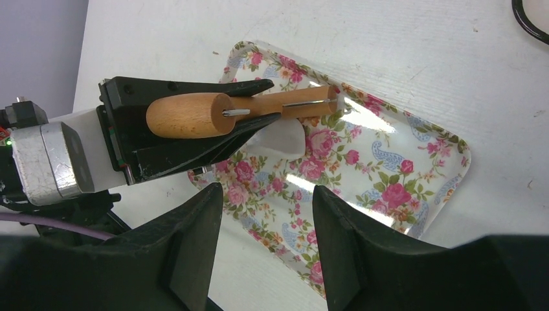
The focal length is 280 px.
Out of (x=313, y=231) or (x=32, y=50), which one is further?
(x=32, y=50)

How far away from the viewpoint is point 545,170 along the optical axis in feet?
0.73

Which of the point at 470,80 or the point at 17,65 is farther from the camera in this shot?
the point at 17,65

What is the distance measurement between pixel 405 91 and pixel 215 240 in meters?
0.24

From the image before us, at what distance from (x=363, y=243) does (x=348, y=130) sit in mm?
243

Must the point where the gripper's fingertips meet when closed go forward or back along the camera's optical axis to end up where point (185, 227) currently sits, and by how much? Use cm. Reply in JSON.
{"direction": "back", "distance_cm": 6.3}

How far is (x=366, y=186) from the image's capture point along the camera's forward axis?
29.4 centimetres

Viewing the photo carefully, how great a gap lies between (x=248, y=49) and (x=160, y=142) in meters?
0.21

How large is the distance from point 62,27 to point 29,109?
2.052 feet

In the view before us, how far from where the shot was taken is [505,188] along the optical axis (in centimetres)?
23.5

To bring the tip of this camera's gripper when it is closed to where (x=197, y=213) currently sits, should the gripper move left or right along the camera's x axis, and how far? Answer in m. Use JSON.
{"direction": "left", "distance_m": 0.024}

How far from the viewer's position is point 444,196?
255 millimetres

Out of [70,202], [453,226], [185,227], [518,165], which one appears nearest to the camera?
[185,227]

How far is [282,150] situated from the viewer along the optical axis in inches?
13.60

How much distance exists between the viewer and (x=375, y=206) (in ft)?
0.95

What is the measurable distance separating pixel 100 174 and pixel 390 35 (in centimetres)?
28.5

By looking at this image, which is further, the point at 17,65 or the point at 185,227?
the point at 17,65

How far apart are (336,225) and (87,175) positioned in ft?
0.53

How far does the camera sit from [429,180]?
263 mm

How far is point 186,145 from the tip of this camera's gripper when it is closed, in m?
0.09

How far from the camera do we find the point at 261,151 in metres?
0.36

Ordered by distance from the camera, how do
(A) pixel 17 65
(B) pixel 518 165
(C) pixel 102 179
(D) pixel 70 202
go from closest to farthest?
(C) pixel 102 179 < (B) pixel 518 165 < (D) pixel 70 202 < (A) pixel 17 65

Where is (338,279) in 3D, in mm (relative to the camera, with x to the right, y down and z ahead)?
(22, 41, 92)

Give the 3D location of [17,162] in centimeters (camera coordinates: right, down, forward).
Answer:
(-13.2, 0.4, 14.4)

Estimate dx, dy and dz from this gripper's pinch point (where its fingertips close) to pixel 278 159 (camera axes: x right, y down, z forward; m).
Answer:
(0.011, -0.012, 0.200)

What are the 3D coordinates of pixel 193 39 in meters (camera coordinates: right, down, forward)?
(-0.121, -0.176, 0.426)

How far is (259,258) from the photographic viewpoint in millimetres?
371
